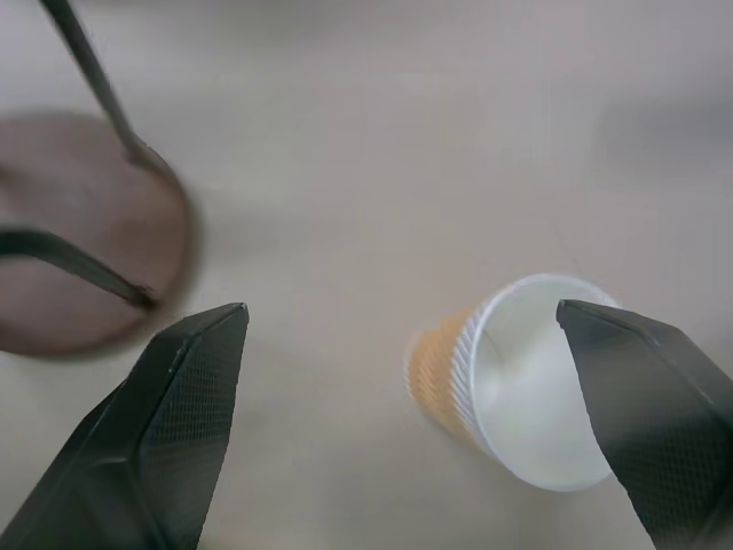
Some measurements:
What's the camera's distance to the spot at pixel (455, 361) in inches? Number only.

6.5

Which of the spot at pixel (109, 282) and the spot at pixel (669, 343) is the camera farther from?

spot at pixel (109, 282)

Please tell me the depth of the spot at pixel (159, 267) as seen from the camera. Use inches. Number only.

8.0

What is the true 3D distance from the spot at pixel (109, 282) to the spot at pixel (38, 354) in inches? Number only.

1.7

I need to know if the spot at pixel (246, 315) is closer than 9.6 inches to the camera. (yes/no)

yes

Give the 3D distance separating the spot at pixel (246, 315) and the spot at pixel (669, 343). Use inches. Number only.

3.2

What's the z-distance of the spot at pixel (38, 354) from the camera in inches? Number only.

7.3

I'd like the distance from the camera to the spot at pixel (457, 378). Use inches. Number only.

6.4

